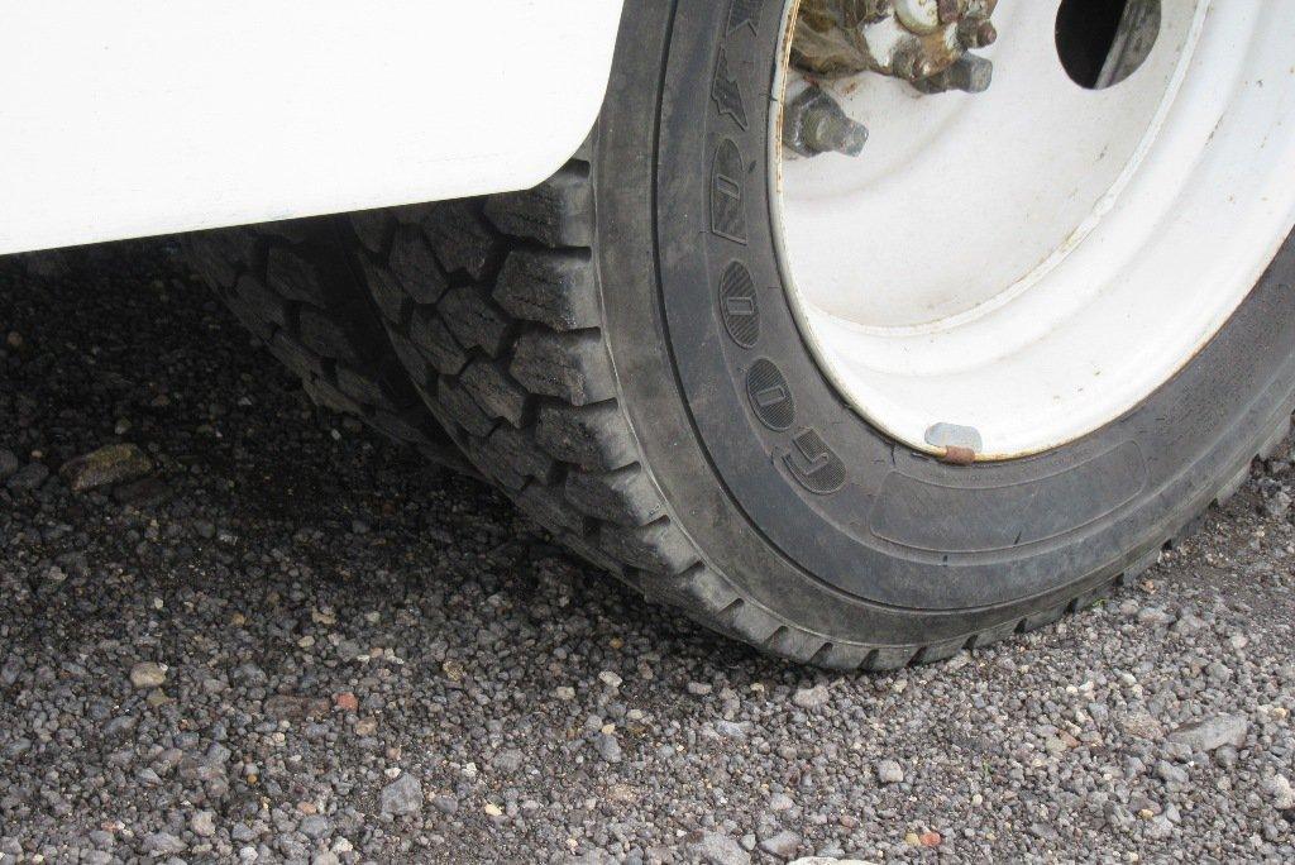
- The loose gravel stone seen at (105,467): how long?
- 9 centimetres.
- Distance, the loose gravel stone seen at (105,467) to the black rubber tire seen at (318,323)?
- 30 centimetres.
